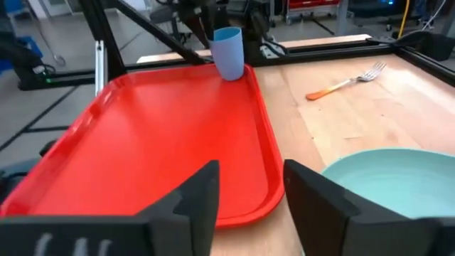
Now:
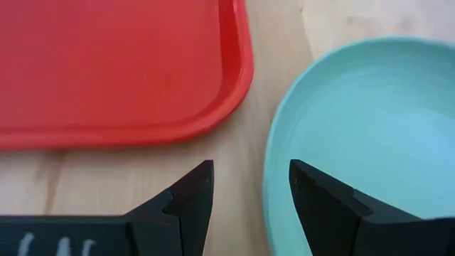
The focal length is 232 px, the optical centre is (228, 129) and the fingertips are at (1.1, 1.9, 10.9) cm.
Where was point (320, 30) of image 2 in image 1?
[327, 148]
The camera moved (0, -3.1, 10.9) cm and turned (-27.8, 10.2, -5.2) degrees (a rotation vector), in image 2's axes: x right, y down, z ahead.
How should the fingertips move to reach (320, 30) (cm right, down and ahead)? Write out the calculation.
Same point in image 1: (327, 148)
Lens distortion: small
Without the rotation = (327, 148) rotated by (27.8, -10.2, 5.2) degrees = (289, 40)
Shift in x = 289 - 320 = -31 px
Pixels from centre = 289 - 228 = 61 px
Depth = (focal length * move right - pixels from centre * move ahead) / shift = (232 * 0 - 61 * 10.9) / (-31) = (0 - 664.9) / (-31) = -664.9 / (-31) = 21.4 cm
Right of the camera = (x - centre x) * depth / focal length = (320 - 228) * 21.4 / 232 = 8.5 cm
Down from the camera = (y - centre y) * depth / focal length = (30 - 129) * 21.4 / 232 = -9.1 cm
Offset = (right, down, depth) - fingertips = (8.5, -9.1, 21.4) - (1.1, 1.9, 10.9) = (7.4, -11.0, 10.5) cm
Between the fingers? no
